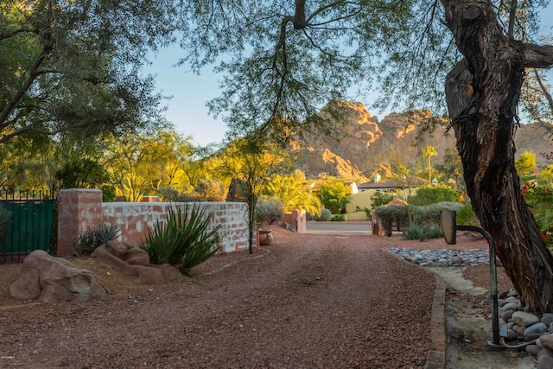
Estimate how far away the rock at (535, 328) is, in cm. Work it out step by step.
Edges: (523, 336), (546, 325)
Actual span ≈ 24.0 cm
Apparent span = √((546 - 523)² + (336 - 325)²) = 25 px
Focal length ≈ 440 px
Depth = focal length × actual span / apparent span = 440 × 24.0 / 25 = 422.4 cm
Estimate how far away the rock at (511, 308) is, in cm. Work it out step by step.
Edges: (501, 308), (520, 306)
Actual span ≈ 22.6 cm
Apparent span = √((520 - 501)² + (308 - 306)²) = 19 px
Depth = focal length × actual span / apparent span = 440 × 22.6 / 19 = 523.4 cm
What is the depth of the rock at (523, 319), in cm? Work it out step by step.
Edges: (511, 314), (538, 321)
Actual span ≈ 28.4 cm
Apparent span = √((538 - 511)² + (321 - 314)²) = 28 px
Depth = focal length × actual span / apparent span = 440 × 28.4 / 28 = 446.3 cm
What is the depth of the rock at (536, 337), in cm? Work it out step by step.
Edges: (526, 339), (544, 333)
Actual span ≈ 18.6 cm
Apparent span = √((544 - 526)² + (339 - 333)²) = 19 px
Depth = focal length × actual span / apparent span = 440 × 18.6 / 19 = 430.7 cm
